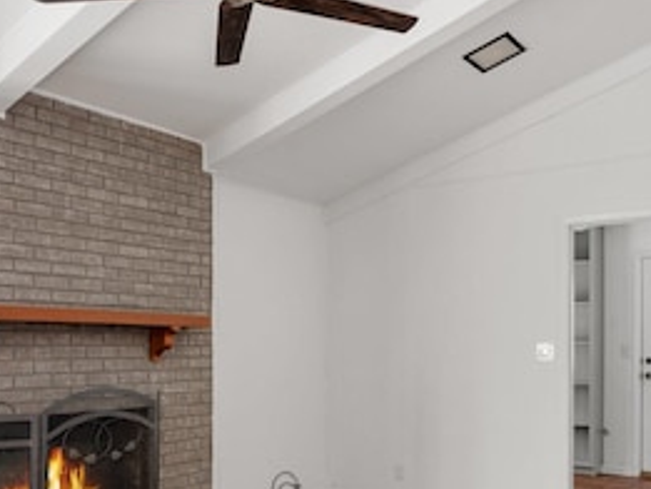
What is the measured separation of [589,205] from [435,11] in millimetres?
1790

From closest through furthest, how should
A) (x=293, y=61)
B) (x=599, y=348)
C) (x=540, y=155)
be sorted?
1. (x=293, y=61)
2. (x=540, y=155)
3. (x=599, y=348)

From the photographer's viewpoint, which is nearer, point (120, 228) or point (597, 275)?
point (120, 228)

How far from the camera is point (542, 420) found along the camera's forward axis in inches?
199

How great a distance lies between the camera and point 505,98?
5230 millimetres

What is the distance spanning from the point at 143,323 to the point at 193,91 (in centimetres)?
135

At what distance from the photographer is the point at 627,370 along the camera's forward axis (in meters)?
7.17

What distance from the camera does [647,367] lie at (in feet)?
23.3

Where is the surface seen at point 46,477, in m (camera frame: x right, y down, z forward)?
(-1.40, 1.18, 3.74)

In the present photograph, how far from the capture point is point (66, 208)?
4.25 m

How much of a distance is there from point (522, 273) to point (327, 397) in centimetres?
196

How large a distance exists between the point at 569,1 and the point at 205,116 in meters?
2.19

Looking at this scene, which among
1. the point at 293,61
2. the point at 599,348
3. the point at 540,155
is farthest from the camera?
the point at 599,348

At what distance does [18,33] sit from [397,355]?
3467 mm

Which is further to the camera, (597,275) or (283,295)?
(597,275)

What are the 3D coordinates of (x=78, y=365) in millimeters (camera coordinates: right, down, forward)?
(-1354, 679, 4181)

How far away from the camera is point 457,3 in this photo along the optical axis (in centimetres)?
399

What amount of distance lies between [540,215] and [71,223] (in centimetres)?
303

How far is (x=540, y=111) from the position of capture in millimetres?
5313

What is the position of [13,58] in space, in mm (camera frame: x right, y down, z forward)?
(-1392, -807, 3607)

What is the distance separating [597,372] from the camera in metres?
7.29

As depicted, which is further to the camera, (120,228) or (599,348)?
(599,348)

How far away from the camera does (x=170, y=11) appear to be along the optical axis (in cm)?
373
